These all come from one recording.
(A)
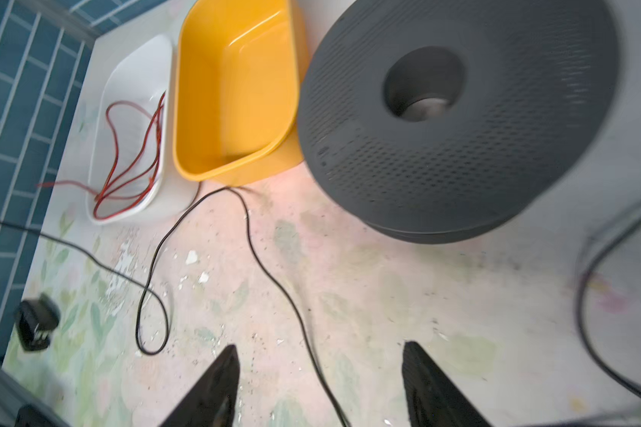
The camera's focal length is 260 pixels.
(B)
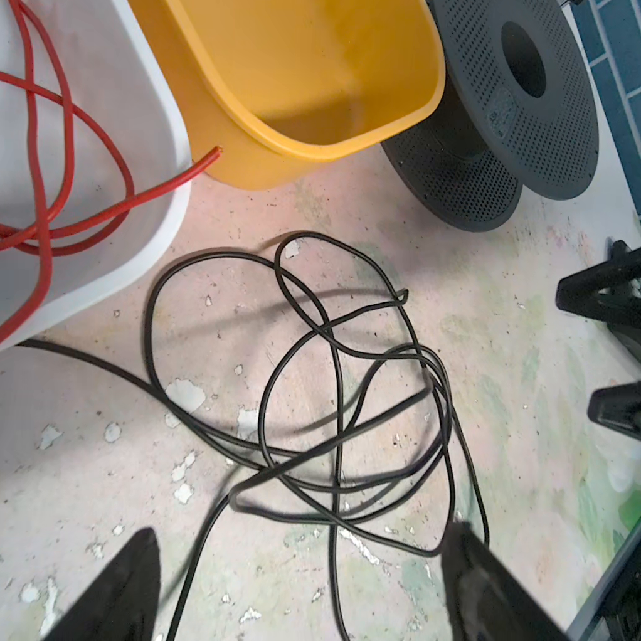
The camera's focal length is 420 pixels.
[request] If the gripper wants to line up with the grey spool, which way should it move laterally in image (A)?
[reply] right
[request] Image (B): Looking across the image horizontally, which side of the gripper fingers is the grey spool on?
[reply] right
